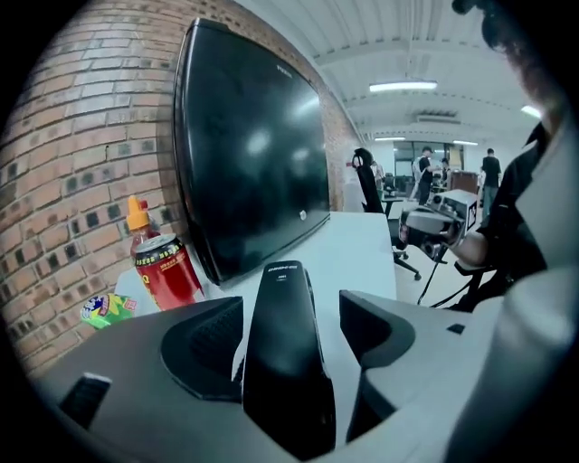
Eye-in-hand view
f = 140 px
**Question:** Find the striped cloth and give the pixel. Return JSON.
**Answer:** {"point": null}

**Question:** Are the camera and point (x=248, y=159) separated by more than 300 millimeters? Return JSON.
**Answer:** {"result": false}

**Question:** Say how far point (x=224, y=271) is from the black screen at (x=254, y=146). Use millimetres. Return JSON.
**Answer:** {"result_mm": 198}

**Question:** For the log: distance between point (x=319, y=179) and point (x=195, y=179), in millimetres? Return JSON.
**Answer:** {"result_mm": 336}

